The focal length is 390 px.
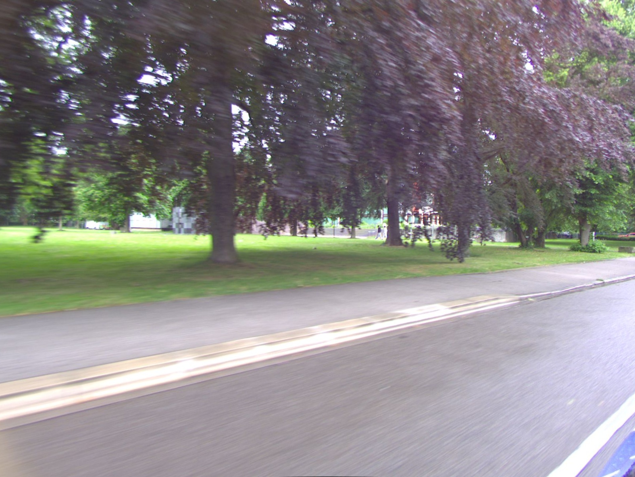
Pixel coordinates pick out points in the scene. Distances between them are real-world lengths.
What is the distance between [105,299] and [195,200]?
27.1 ft

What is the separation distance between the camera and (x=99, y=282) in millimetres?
9058

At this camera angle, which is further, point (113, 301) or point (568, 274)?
point (568, 274)

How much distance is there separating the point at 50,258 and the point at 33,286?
723 centimetres

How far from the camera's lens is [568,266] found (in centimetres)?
1668

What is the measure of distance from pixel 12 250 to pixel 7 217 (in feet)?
43.0

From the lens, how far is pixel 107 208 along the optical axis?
47663mm

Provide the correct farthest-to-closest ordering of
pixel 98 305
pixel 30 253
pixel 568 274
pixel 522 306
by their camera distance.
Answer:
pixel 30 253 → pixel 568 274 → pixel 522 306 → pixel 98 305

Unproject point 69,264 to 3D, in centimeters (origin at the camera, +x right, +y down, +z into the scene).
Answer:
(-786, 81, 1280)

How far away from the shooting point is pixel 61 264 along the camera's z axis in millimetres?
13074

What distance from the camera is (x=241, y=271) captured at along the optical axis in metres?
10.9

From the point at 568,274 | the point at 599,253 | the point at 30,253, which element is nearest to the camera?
the point at 568,274

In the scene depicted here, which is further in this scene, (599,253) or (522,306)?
(599,253)

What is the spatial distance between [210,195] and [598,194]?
26.7 m

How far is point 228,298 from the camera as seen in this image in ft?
24.1

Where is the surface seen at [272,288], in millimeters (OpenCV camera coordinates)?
(-966, 1038, 8601)

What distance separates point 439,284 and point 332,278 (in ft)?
8.84

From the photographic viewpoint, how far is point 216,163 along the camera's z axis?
38.5 ft

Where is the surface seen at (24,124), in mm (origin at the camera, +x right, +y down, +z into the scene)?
(-5185, -1936, 7123)

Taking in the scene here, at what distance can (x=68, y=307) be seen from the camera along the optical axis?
629 centimetres

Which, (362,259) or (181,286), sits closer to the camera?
(181,286)

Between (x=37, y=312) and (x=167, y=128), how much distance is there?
3271 mm

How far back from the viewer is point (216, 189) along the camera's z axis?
11815mm
